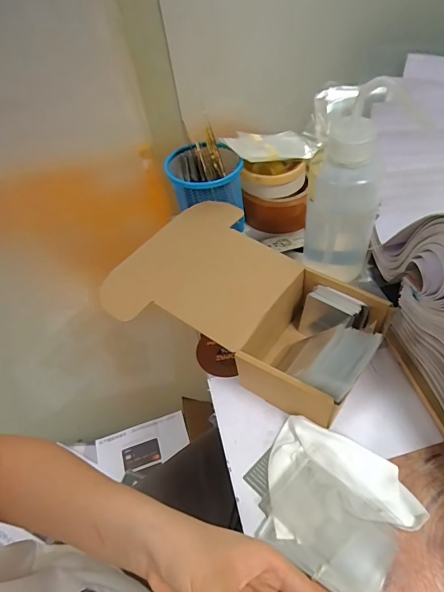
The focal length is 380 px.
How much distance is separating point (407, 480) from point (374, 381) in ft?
0.31

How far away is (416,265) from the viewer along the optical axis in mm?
322

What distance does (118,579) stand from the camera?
0.39m

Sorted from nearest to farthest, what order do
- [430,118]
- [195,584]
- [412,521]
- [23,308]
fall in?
[195,584], [412,521], [430,118], [23,308]

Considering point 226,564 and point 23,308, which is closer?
point 226,564

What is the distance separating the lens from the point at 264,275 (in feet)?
1.24

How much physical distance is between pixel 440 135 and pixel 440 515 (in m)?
0.44

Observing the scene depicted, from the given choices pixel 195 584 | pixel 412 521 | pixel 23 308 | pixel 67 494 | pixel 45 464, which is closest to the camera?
pixel 195 584

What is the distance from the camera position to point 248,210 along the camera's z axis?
1.743 ft

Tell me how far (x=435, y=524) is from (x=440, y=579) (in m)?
0.04

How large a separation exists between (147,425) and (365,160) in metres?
0.79

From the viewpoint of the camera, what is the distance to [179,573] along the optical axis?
222mm

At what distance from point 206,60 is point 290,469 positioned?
30.73 inches

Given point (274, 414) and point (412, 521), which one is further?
point (274, 414)

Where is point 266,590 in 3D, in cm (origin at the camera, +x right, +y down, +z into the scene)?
(3.0, 20.1, 23.5)

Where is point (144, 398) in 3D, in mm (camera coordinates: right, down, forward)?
(-195, 273, 979)

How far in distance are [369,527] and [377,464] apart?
5.0 centimetres

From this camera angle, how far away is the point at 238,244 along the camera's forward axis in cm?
40.9

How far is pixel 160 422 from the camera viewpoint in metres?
0.92

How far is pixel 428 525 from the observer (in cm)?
26.6

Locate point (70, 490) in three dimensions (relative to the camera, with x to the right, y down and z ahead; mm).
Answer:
(-121, 160, 302)

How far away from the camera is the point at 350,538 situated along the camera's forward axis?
260 mm

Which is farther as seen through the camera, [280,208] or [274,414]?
[280,208]
